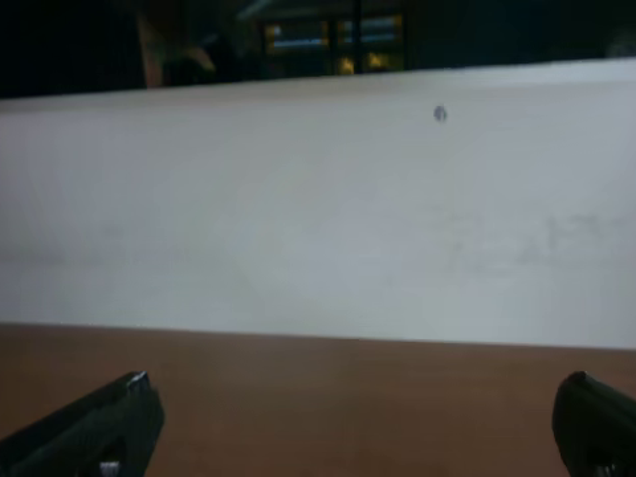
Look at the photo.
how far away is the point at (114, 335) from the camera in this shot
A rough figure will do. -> 739 mm
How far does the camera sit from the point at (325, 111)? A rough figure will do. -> 602 mm
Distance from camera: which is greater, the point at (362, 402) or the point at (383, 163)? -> The point at (383, 163)
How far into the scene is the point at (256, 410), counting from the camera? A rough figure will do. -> 512 mm
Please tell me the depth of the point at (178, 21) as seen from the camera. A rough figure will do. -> 682 mm
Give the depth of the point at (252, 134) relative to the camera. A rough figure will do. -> 636 mm
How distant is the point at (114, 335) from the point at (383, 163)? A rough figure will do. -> 523 mm
